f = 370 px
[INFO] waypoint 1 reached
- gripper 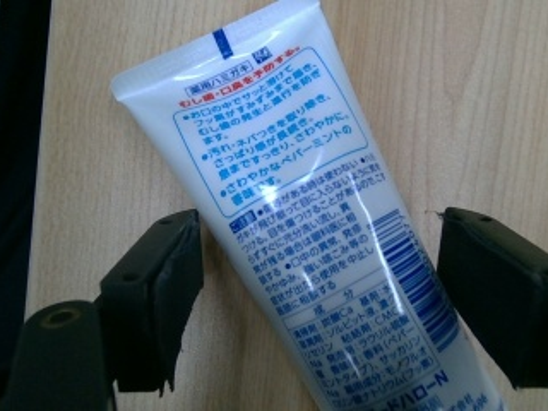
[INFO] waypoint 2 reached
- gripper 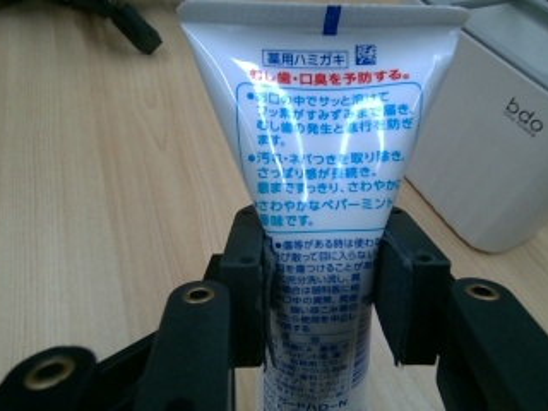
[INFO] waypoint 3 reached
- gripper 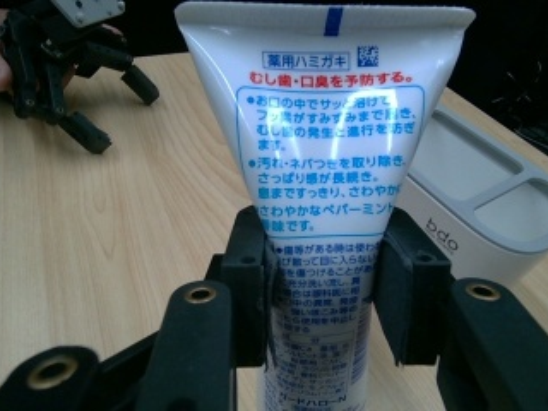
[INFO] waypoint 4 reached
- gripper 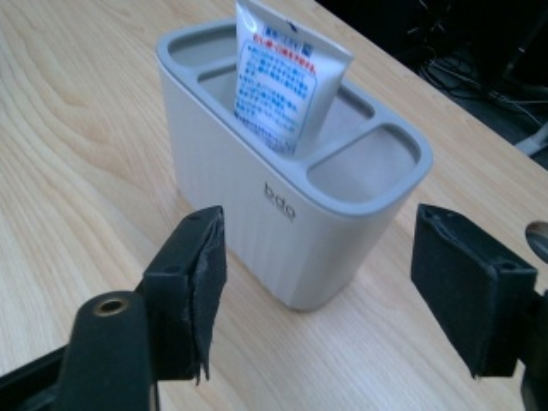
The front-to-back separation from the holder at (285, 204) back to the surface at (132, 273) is 74 mm.
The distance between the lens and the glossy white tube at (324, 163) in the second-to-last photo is 79 mm.
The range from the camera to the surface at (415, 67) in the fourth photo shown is 1805 mm.
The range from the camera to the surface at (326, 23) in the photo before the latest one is 72 mm.
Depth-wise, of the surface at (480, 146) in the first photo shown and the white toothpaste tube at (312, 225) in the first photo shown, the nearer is the white toothpaste tube at (312, 225) in the first photo shown.
